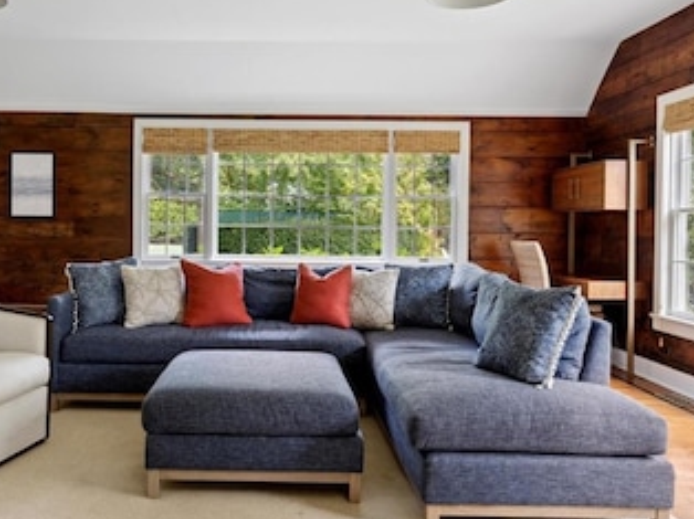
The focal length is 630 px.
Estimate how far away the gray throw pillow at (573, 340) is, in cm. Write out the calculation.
Edge pixels: (584, 300), (562, 379)
Actual span ~ 34.0 cm
Apparent span = sqrt((584 - 562)**2 + (379 - 300)**2) = 82 px
Depth = focal length * actual span / apparent span = 630 * 34.0 / 82 = 261.2 cm
